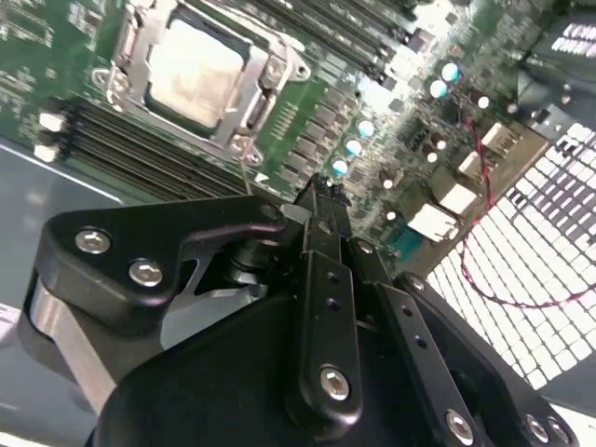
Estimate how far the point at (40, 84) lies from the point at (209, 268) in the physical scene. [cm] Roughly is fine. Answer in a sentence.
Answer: From the point at (209, 268) to the point at (40, 84) it is 17 cm.
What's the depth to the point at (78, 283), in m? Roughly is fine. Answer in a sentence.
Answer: The distance between the lens and the point at (78, 283) is 0.07 m.
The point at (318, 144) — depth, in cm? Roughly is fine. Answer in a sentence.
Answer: The camera is separated from the point at (318, 144) by 21 cm.
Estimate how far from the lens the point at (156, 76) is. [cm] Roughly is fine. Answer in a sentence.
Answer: The depth of the point at (156, 76) is 19 cm.
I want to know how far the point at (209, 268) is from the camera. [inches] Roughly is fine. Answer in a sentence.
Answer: The point at (209, 268) has a depth from the camera of 4 in.
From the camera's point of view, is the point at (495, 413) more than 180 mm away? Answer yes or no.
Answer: No
